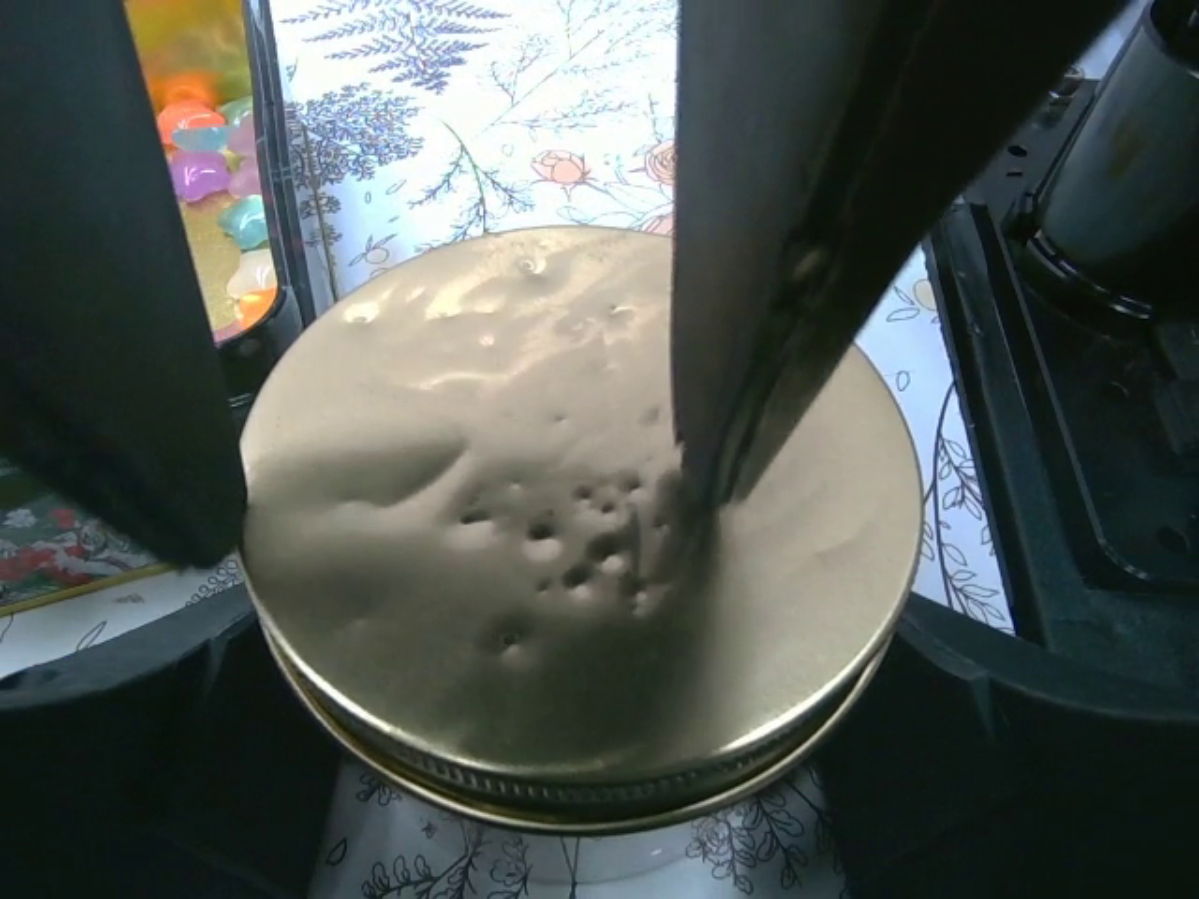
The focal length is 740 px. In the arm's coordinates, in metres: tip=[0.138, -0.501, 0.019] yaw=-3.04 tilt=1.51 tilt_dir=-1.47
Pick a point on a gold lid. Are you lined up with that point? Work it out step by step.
Gold lid: at (459, 448)
Spot straight below the gripper: (577, 545)
Offset right in the picture ≈ -0.014 m
Offset up in the picture ≈ -0.023 m (measured parallel to the ground, though from here the point appears above the landing spot)
Picture right, in the arm's axes = (cos(yaw), sin(yaw)) = (cos(-3.04), sin(-3.04)) = (-0.995, -0.101)
Picture up, in the arm's axes = (-sin(yaw), cos(yaw)) = (0.101, -0.995)
Move = offset right * picture right + offset up * picture up = -0.014 * (-0.995, -0.101) + (-0.023) * (0.101, -0.995) = (0.012, 0.024) m
New position = tip + move = (0.138, -0.501) + (0.012, 0.024) = (0.150, -0.477) m
Length of the move = sqrt(0.012^2 + 0.024^2) = 0.027 m
Lined up (within 0.02 m)? 0.027 >= 0.02, so no
